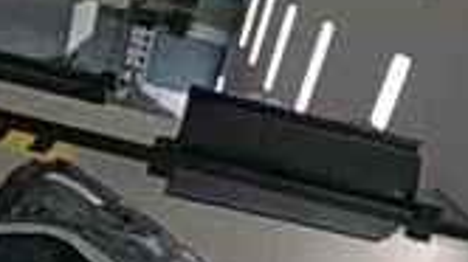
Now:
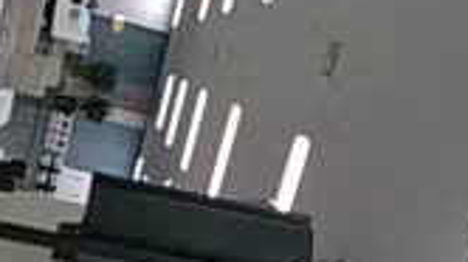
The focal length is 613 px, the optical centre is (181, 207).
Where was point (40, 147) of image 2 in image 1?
[121, 62]
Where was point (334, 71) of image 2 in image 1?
out of view
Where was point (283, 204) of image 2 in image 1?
[380, 127]
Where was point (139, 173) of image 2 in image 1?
[221, 91]
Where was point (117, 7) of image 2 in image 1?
out of view
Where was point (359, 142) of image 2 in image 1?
[467, 63]
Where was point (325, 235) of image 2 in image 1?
[420, 162]
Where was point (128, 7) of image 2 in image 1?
out of view
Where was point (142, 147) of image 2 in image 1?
[223, 66]
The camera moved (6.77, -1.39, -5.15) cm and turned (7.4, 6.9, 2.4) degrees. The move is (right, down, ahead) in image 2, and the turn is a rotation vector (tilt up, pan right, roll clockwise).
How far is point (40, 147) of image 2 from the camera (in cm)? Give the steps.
Same point in image 1: (121, 62)
Lens distortion: small
Corrected for the turn = (121, 62) rotated by (-7.4, -6.9, -2.4) degrees = (43, 146)
Parallax in x = 43 - 40 = 3 px, too small to triangulate
Depth ≈ 868.8 cm
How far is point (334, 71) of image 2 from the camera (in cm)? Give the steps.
Same point in image 1: out of view, so can't triangulate
Depth ≈ 403.8 cm
